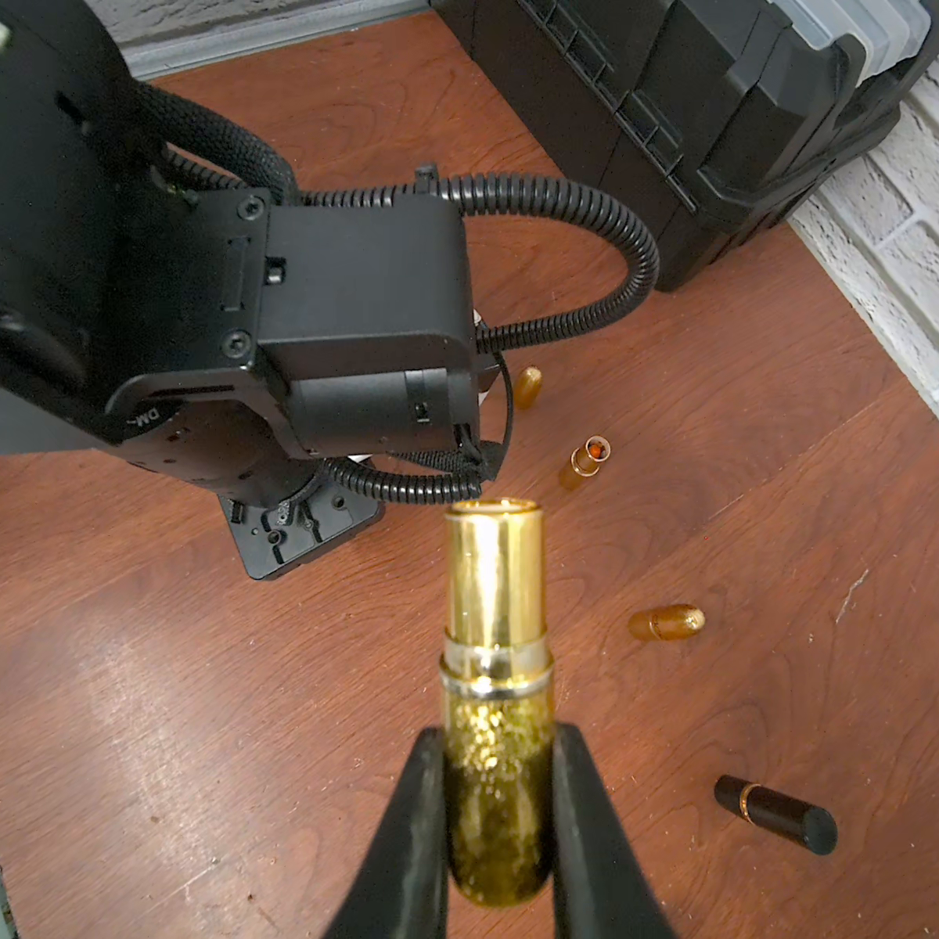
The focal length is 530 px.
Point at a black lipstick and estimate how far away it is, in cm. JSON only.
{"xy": [775, 813], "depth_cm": 28.4}
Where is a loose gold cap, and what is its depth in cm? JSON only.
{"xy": [667, 624], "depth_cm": 31.2}
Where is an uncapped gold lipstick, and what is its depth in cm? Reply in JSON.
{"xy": [585, 461], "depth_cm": 34.2}
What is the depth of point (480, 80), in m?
0.49
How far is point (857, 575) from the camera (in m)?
0.40
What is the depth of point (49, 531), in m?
0.32
